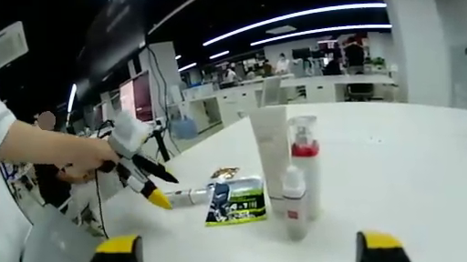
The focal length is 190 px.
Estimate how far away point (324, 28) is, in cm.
459.4
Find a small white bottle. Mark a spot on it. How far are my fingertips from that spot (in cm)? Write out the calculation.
Where the fingertips would meet: pixel (265, 228), depth ≈ 12.8 cm
Small white bottle: pixel (294, 183), depth ≈ 23.0 cm
Ahead = object depth - fingertip depth = 23.0 - 12.8 = 10.2 cm
Right of the fingertips ≈ 4.4 cm
Down from the fingertips ≈ -1.5 cm
Total distance = √(ahead² + right² + down²) = √(10.2² + 4.4² + (-1.5)²) = 11.2 cm
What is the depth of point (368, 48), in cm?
442.4
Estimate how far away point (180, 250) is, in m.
0.280
